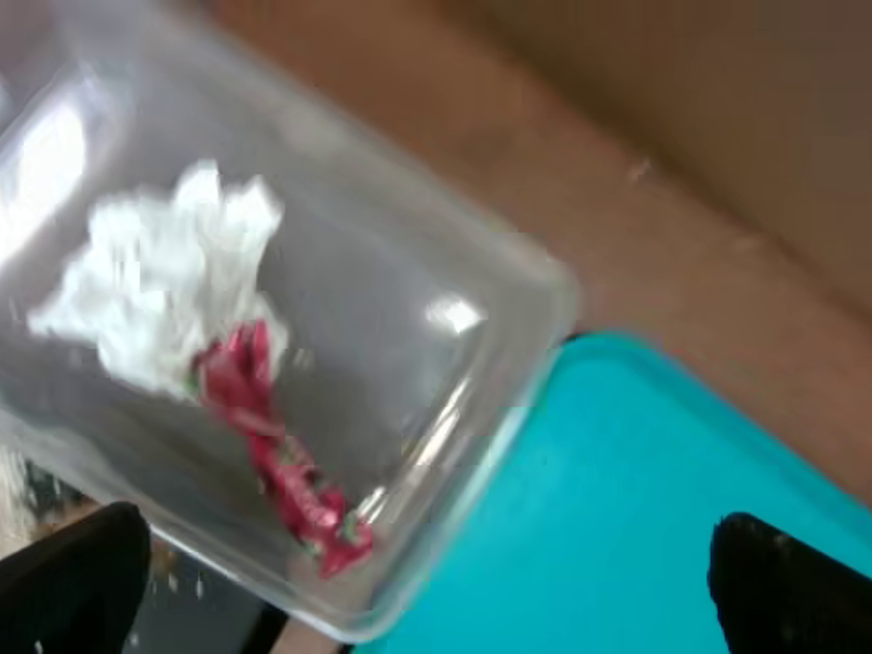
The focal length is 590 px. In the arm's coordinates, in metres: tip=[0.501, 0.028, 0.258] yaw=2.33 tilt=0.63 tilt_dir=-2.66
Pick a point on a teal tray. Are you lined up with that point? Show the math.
Teal tray: pixel (569, 574)
Going straight down, the gripper lands at: (344, 450)
Error right in the picture ≈ 0.138 m
Error up in the picture ≈ -0.076 m
Picture right, in the arm's axes = (cos(yaw), sin(yaw)) = (cos(2.33), sin(2.33)) = (-0.688, 0.725)
Picture up, in the arm's axes = (-sin(yaw), cos(yaw)) = (-0.725, -0.688)
Move = error right × picture right + error up × picture up = 0.138 × (-0.688, 0.725) + (-0.076) × (-0.725, -0.688) = (-0.040, 0.152) m
New position = tip + move = (0.501, 0.028) + (-0.040, 0.152) = (0.461, 0.180) m
Distance to move = √((-0.040)² + 0.152²) = 0.157 m
Lined up (within 0.02 m)? 0.157 ≥ 0.02, so no
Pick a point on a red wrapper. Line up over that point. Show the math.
Red wrapper: pixel (235, 375)
Going straight down, the gripper lands at: (344, 450)
Error right in the picture ≈ -0.059 m
Error up in the picture ≈ 0.039 m
Picture right, in the arm's axes = (cos(yaw), sin(yaw)) = (cos(2.33), sin(2.33)) = (-0.688, 0.725)
Picture up, in the arm's axes = (-sin(yaw), cos(yaw)) = (-0.725, -0.688)
Move = error right × picture right + error up × picture up = -0.059 × (-0.688, 0.725) + 0.039 × (-0.725, -0.688) = (0.012, -0.070) m
New position = tip + move = (0.501, 0.028) + (0.012, -0.070) = (0.513, -0.042) m
Distance to move = √(0.012² + (-0.070)²) = 0.071 m
Lined up to begin with (within 0.02 m)? 0.071 ≥ 0.02, so no
